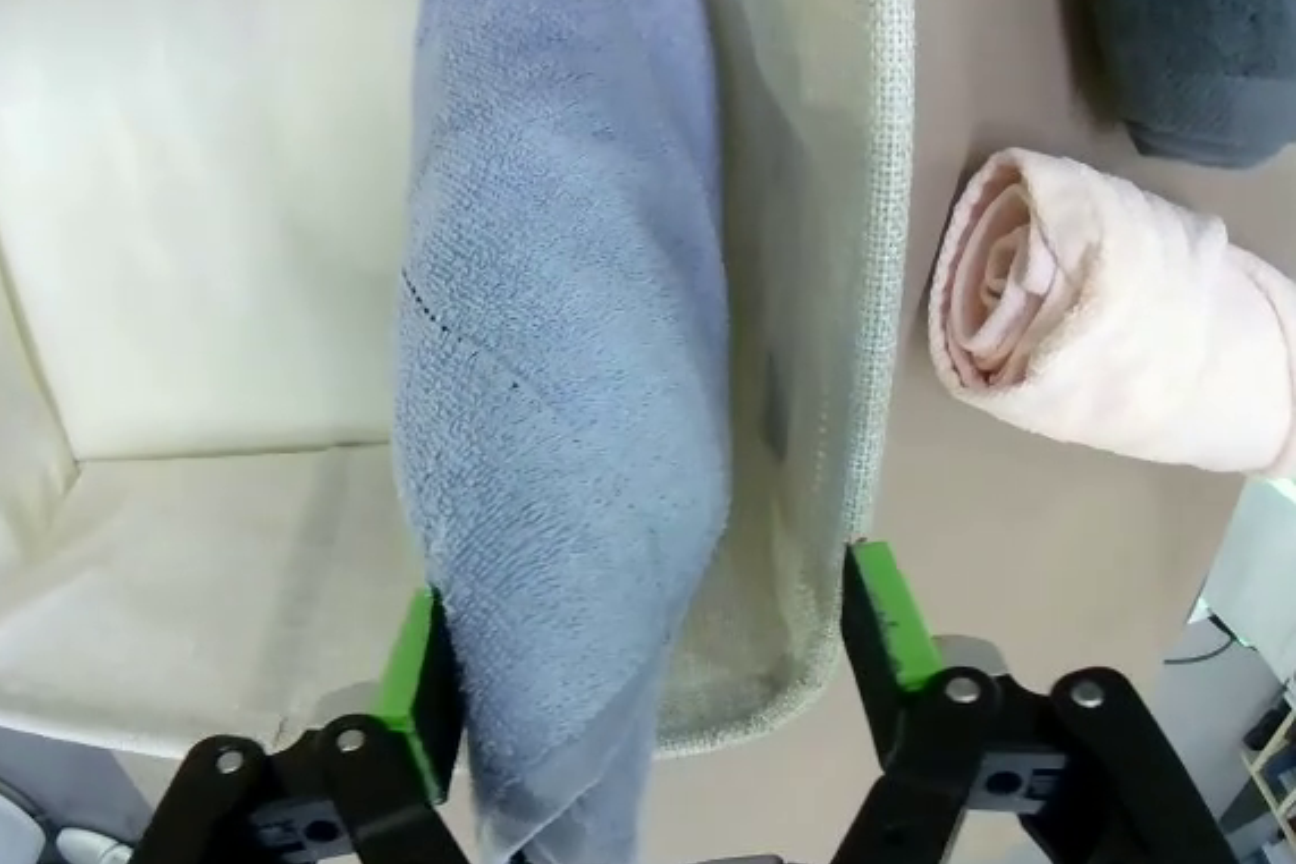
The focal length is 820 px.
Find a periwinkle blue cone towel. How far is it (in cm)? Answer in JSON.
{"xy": [561, 436], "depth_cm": 13.4}
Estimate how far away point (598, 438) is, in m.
0.136
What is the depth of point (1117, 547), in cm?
34.7
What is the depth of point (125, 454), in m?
0.296
